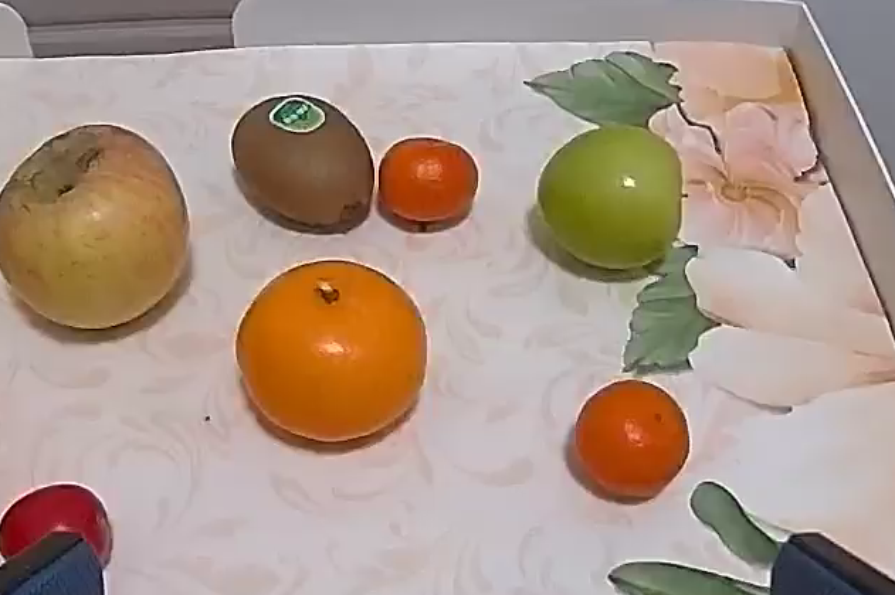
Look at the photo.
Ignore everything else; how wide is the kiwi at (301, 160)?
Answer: I'd estimate 2.2in.
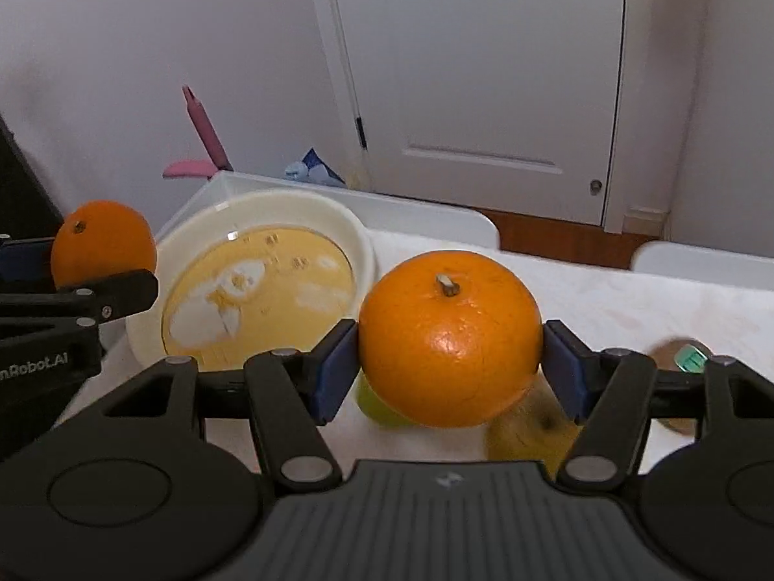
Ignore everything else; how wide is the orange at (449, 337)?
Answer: I'd estimate 2.0in.
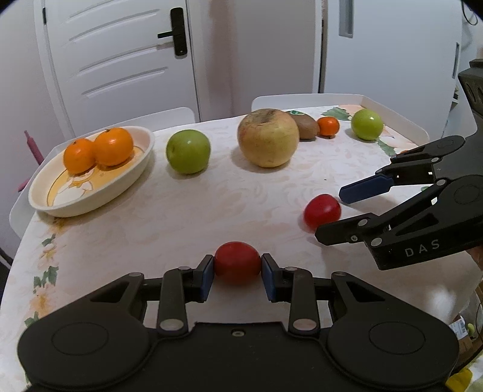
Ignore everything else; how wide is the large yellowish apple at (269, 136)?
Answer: I'd estimate 2.8in.
